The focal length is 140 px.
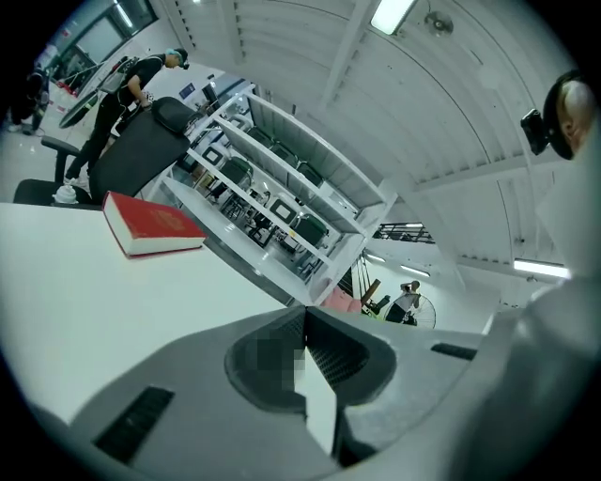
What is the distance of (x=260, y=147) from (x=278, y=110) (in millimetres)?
469

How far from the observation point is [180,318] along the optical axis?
0.569 feet

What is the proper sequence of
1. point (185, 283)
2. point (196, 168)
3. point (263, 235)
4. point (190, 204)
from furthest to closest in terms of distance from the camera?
1. point (196, 168)
2. point (263, 235)
3. point (190, 204)
4. point (185, 283)

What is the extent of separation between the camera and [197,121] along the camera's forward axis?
319.1 cm

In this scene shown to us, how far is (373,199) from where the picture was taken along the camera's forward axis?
1.443 m

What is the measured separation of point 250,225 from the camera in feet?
14.117

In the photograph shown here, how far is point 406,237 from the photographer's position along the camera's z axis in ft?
14.065

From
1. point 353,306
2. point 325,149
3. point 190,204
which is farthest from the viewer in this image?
point 353,306

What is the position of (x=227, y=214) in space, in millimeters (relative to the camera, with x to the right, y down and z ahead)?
(-2181, -658, 3807)

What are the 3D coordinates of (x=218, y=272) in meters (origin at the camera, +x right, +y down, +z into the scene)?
(-0.254, 0.107, 0.382)

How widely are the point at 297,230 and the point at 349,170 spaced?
798mm

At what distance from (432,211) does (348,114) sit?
82.29 inches

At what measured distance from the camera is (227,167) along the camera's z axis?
1.202 m

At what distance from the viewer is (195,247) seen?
387 mm

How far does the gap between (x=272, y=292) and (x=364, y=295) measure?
3.252 metres

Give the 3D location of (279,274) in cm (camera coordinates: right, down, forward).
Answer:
(-23.4, 37.5, 137.4)

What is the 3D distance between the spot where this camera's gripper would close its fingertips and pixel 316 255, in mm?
1096

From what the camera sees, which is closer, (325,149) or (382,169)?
(325,149)

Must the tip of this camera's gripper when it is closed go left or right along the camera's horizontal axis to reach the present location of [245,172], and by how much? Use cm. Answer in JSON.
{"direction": "left", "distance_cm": 55.8}

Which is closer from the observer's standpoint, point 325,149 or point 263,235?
point 325,149

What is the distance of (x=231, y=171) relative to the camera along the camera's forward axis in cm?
120.9

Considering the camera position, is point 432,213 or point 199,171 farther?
point 199,171

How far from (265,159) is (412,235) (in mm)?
4929

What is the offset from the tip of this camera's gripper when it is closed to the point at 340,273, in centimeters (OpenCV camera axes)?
(32.8, 27.5, 111.3)

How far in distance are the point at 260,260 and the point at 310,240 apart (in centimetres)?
51.5

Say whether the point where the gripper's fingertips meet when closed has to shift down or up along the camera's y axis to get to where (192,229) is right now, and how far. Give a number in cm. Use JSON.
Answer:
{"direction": "up", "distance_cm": 7.6}

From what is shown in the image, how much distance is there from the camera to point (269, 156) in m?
1.103
